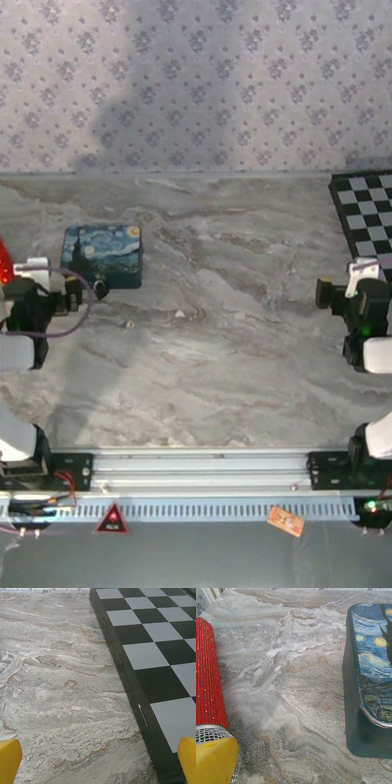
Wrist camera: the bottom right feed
Operator: fingertips to the red glitter microphone at pixel (x=200, y=674), full move in tool frame pls
(Unit: cm)
Robot: The fingertips need to go 11.7cm to the left, 1.4cm up and 7.9cm forward.
